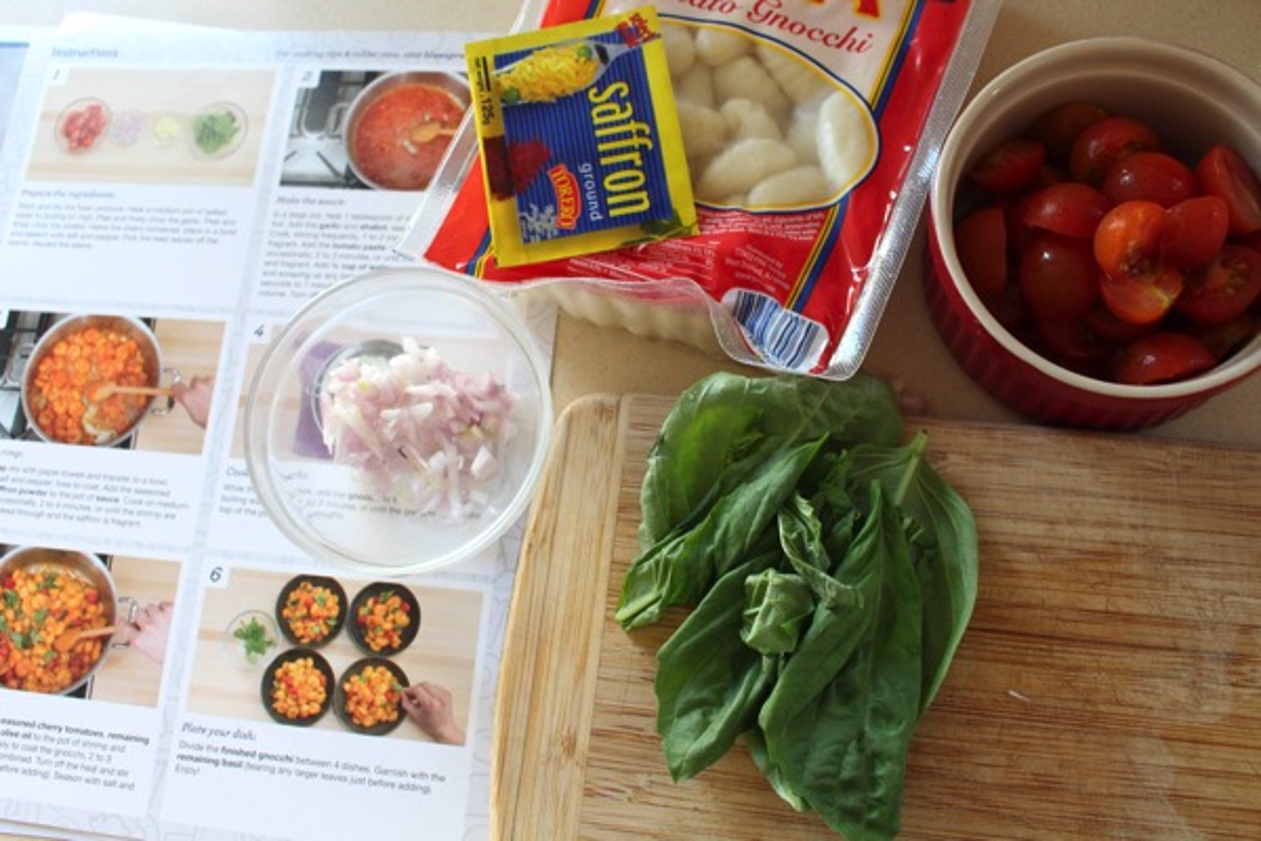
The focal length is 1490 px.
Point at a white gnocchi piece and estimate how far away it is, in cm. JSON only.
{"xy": [845, 141], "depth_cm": 42.4}
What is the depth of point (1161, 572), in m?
0.406
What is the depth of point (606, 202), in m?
0.425
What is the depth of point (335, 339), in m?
0.465
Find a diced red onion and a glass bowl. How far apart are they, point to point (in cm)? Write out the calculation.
Diced red onion: at (419, 429), depth ~ 43.7 cm
Glass bowl: at (354, 490), depth ~ 45.1 cm
Difference in the image plane ~ 2.9 cm
Depth difference = 45.1 - 43.7 = 1.4 cm
Total distance = sqrt(difference in the image plane**2 + depth difference**2) = sqrt(2.9**2 + 1.4**2) = 3.2 cm
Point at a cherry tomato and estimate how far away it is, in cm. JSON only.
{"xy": [1163, 358], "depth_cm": 39.6}
